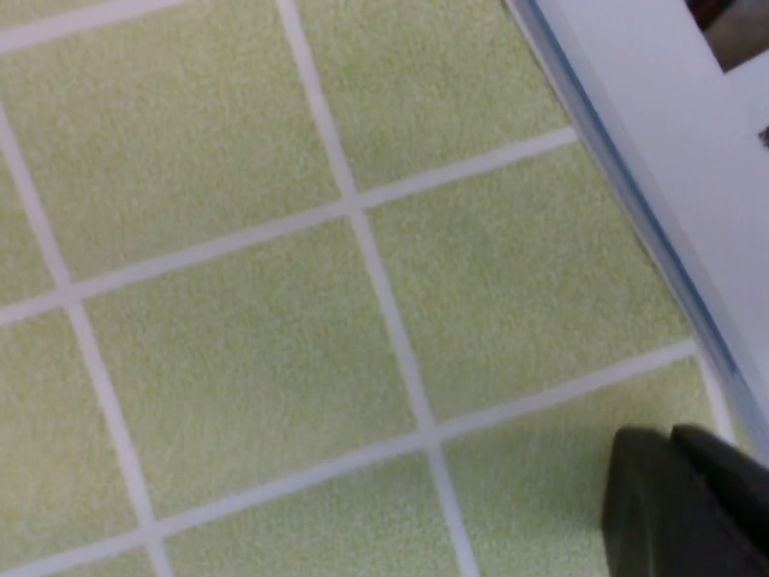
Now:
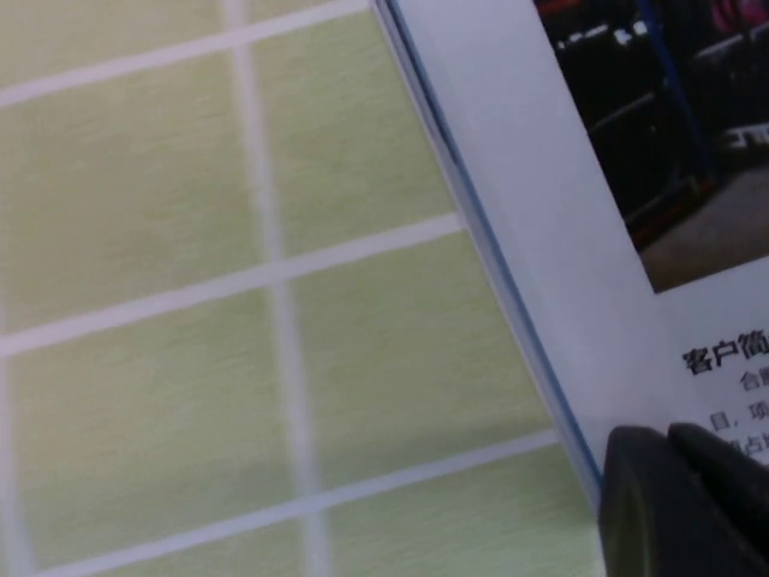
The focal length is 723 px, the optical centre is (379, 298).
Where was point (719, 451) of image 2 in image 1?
on the gripper
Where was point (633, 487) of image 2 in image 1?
on the gripper
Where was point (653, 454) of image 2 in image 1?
on the gripper
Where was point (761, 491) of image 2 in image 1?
on the gripper
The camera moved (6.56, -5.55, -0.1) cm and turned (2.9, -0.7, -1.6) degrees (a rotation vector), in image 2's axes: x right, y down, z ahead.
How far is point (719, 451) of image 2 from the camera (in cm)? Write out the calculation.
In image 1: it moves with the camera, so can't triangulate
Depth ≈ 10.0 cm
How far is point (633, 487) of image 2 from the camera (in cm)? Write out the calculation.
In image 1: it moves with the camera, so can't triangulate
Depth ≈ 9.5 cm
